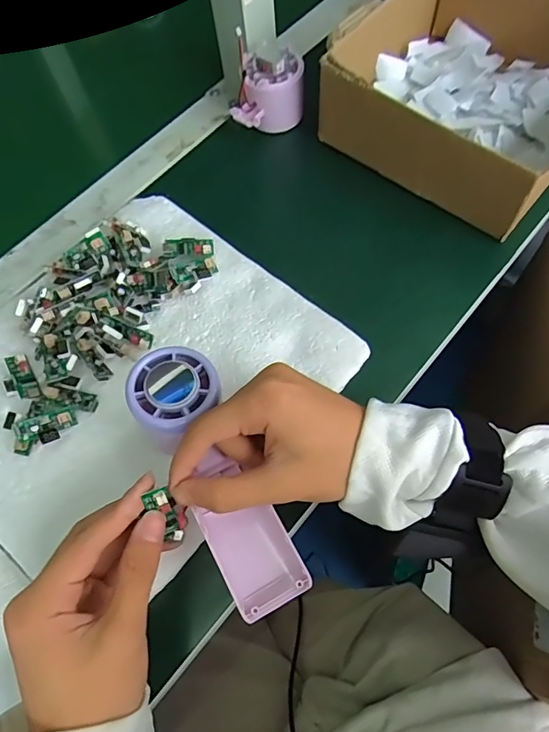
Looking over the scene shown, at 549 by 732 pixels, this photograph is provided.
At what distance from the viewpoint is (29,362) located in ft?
1.20

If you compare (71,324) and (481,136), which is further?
(481,136)

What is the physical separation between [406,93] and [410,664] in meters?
0.50

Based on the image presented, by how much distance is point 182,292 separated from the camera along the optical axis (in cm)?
38.4

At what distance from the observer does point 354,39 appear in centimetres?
42.3

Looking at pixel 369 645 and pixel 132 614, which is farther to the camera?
pixel 369 645

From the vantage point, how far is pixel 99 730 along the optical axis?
221 mm

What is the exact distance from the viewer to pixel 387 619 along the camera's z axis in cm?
40.5

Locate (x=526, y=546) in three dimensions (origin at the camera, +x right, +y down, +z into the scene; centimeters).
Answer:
(15.2, 10.9, 27.7)

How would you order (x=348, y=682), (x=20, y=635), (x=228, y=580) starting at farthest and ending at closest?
(x=348, y=682), (x=228, y=580), (x=20, y=635)

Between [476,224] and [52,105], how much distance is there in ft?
2.44

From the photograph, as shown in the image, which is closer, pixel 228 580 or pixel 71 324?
pixel 228 580

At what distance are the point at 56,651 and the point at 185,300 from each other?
0.821 feet

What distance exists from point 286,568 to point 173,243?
263 mm

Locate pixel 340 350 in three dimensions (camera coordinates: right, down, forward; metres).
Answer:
(0.049, -0.010, 0.359)

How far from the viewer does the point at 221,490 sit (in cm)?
26.2

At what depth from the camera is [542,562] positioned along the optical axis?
10.73 inches

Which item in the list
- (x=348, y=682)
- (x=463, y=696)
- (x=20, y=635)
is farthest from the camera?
(x=348, y=682)

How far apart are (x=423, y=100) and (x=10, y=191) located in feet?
2.55

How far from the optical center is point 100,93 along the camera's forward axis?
816mm

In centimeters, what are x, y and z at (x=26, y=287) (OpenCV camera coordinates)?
(-20.5, -6.3, 41.6)

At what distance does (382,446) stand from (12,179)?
91.1cm

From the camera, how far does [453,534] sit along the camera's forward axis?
290 millimetres
